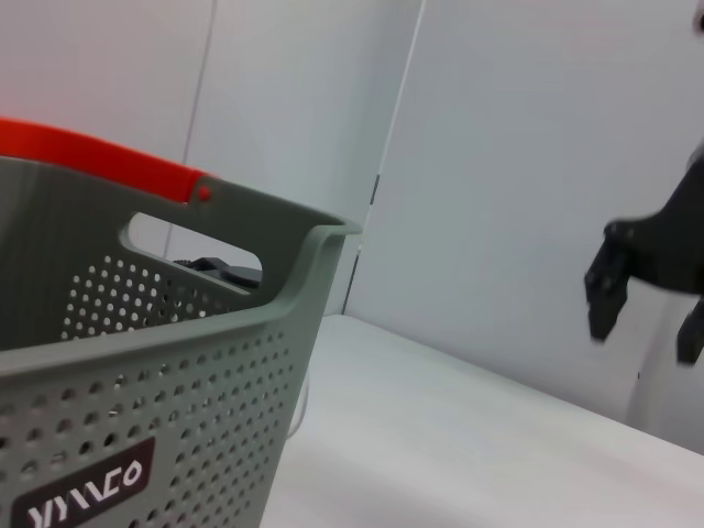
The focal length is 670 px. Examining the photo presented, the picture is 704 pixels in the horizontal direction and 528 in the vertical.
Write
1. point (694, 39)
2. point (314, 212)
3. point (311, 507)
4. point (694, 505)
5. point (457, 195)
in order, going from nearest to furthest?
point (314, 212)
point (311, 507)
point (694, 505)
point (694, 39)
point (457, 195)

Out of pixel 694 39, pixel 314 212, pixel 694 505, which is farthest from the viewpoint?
pixel 694 39

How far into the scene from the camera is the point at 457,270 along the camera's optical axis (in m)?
0.907

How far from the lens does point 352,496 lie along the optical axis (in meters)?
0.476

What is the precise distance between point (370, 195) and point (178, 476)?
700mm

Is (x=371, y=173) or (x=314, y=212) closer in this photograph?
(x=314, y=212)

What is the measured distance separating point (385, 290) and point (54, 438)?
2.500ft

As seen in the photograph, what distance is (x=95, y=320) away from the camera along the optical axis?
45.6cm

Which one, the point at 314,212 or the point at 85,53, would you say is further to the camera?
the point at 85,53

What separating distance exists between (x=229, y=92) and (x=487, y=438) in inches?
16.12

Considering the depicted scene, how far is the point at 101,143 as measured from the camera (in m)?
0.448

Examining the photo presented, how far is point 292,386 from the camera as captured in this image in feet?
1.132

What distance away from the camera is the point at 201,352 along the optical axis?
0.255 meters

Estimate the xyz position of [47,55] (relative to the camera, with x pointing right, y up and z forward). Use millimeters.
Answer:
(-201, 145, 458)

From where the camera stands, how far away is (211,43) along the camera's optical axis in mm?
586

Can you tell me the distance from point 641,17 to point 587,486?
21.40 inches

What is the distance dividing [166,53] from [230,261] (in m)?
0.234

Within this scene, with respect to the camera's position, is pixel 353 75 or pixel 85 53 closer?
pixel 85 53

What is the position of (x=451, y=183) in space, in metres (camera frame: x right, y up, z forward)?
(0.143, 0.115, 0.900)

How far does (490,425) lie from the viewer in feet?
2.242

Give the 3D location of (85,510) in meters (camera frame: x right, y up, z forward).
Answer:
(-0.086, -0.080, 0.223)

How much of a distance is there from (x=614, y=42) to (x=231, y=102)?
0.477 m

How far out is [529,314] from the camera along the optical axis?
0.873 meters
